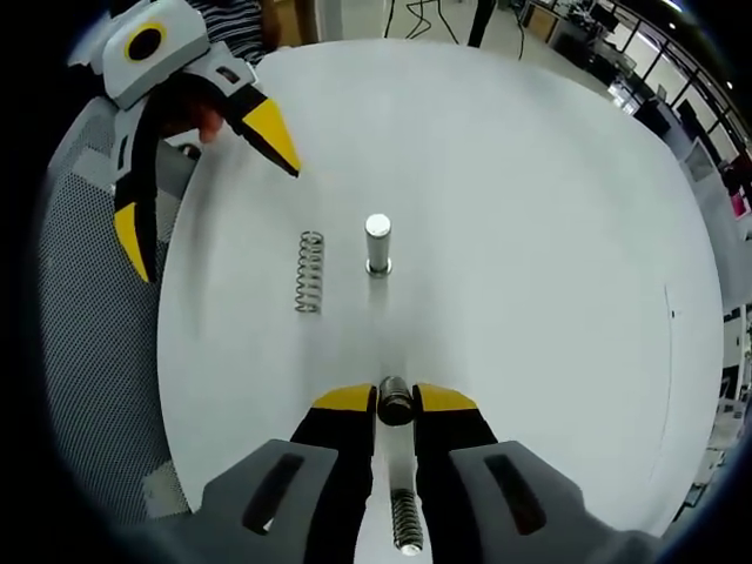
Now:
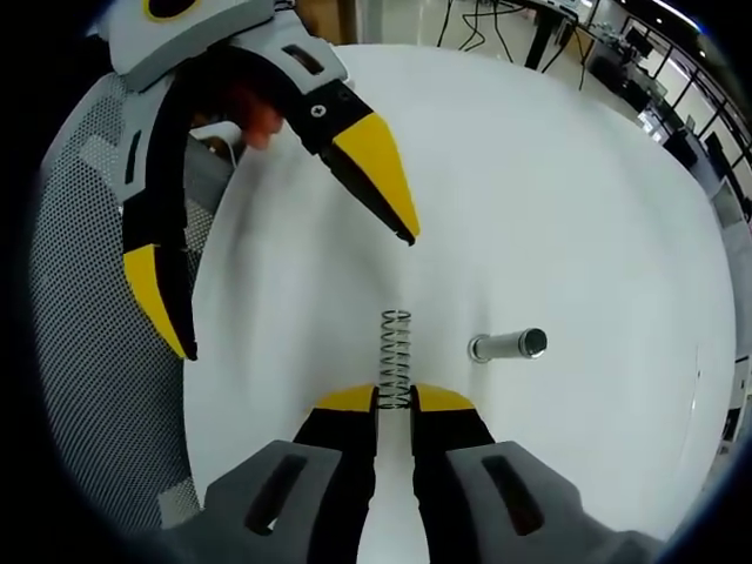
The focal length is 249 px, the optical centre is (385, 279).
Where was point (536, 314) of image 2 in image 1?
[439, 235]
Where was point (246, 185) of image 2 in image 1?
[207, 172]
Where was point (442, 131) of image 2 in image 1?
[359, 106]
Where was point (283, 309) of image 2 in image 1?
[231, 254]
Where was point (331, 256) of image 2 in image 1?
[266, 210]
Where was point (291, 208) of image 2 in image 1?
[239, 182]
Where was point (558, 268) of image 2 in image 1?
[463, 197]
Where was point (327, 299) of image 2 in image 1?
[262, 240]
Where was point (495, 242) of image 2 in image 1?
[396, 182]
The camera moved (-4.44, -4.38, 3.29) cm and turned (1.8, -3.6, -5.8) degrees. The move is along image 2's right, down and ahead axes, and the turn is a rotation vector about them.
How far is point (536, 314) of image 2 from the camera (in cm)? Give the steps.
Same point in image 1: (439, 235)
Lens distortion: too large to triangulate
Estimated depth ≈ 13.6 cm
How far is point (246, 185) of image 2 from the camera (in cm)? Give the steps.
Same point in image 1: (207, 172)
Lens distortion: too large to triangulate
Estimated depth ≈ 17.2 cm
